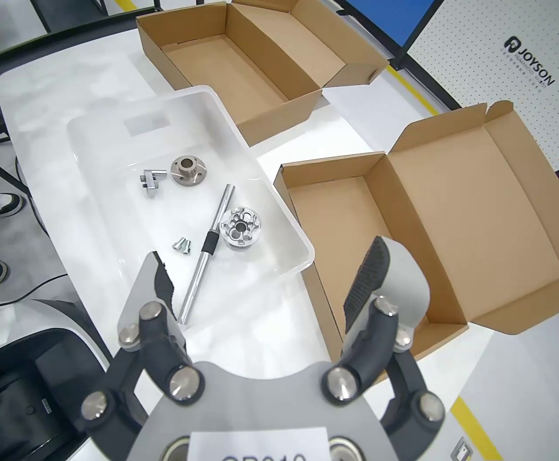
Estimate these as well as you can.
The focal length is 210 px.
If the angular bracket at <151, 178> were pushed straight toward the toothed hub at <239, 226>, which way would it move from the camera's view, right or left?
Right
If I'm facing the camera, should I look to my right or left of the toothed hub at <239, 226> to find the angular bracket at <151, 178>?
Right
